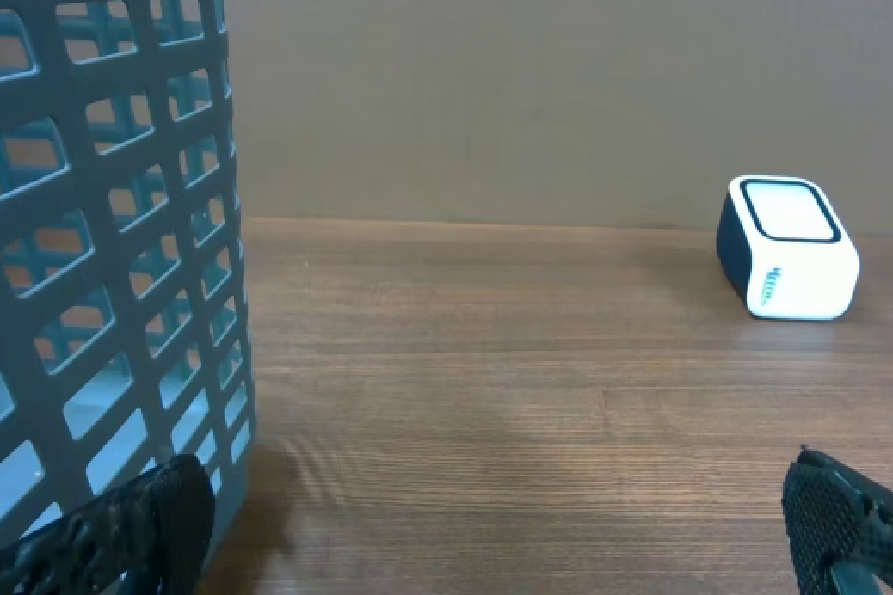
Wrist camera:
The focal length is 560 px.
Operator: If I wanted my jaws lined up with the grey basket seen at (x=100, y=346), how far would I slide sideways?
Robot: Left: 11.2 cm
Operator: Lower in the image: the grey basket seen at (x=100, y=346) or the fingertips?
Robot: The fingertips
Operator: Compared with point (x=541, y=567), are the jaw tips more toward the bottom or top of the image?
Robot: Top
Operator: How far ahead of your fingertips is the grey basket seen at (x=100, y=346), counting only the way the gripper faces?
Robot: 6.0 cm
